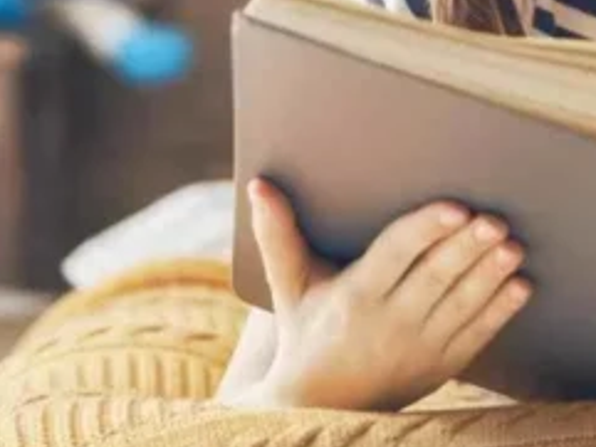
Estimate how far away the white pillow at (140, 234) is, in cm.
243.8
